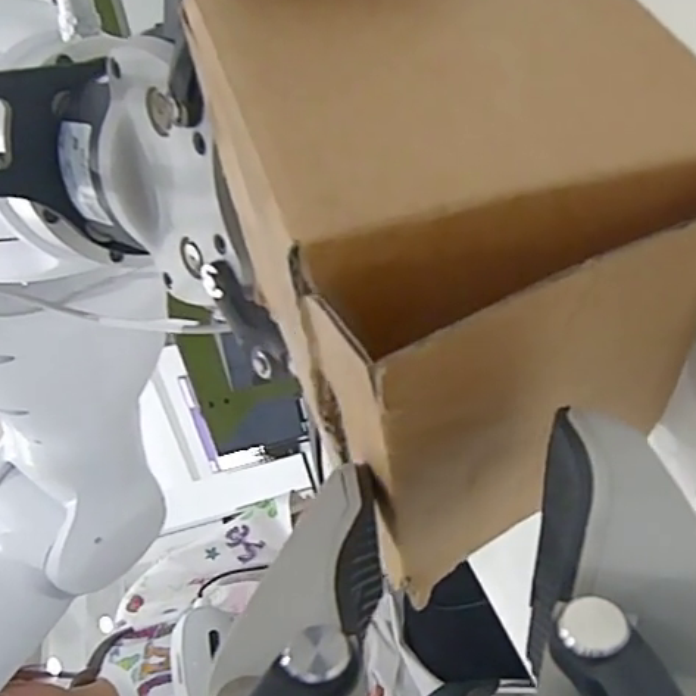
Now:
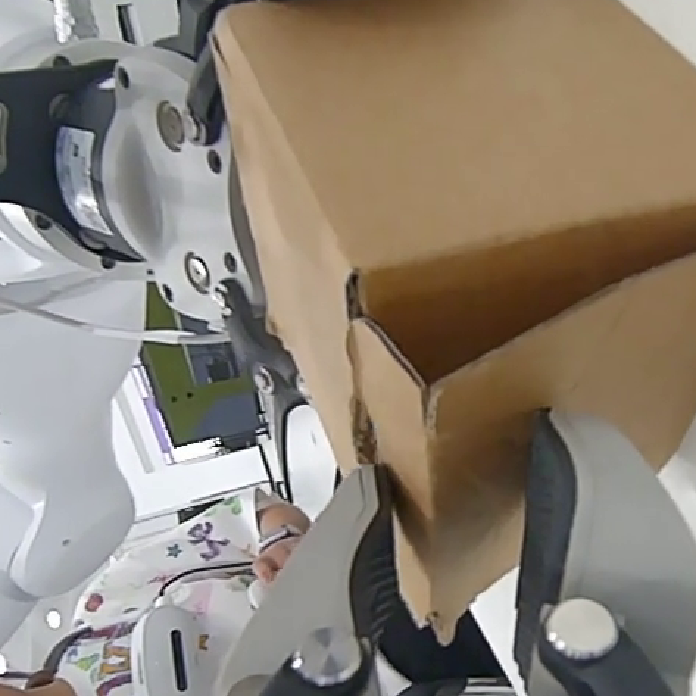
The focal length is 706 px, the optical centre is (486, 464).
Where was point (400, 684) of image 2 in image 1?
[432, 684]
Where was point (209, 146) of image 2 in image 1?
[193, 128]
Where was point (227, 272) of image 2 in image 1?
[217, 255]
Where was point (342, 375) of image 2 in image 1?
[304, 350]
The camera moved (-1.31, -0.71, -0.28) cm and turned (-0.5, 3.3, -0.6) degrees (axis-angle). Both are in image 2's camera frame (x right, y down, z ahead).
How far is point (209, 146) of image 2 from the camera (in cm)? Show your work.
Same point in image 1: (193, 128)
Lens distortion: small
Without the rotation = (193, 128) rotated by (0.5, -3.3, 0.6) degrees = (146, 108)
Shift in x = 146 - 209 = -63 px
Pixels from centre = 146 - 486 = -340 px
Depth = (focal length × move right - pixels from centre × move ahead) / shift = (706 × (-1.31) - (-340) × (-0.28)) / (-63) = (-924.86 - 95.2) / (-63) = -1020.06 / (-63) = 16.2 cm
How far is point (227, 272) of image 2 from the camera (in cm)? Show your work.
Same point in image 1: (217, 255)
Lens distortion: small
Without the rotation = (217, 255) rotated by (0.5, -3.3, 0.6) degrees = (171, 240)
Shift in x = 171 - 227 = -56 px
Pixels from centre = 171 - 486 = -315 px
Depth = (focal length × move right - pixels from centre × move ahead) / shift = (706 × (-1.31) - (-315) × (-0.28)) / (-56) = (-924.86 - 88.2) / (-56) = -1013.06 / (-56) = 18.1 cm
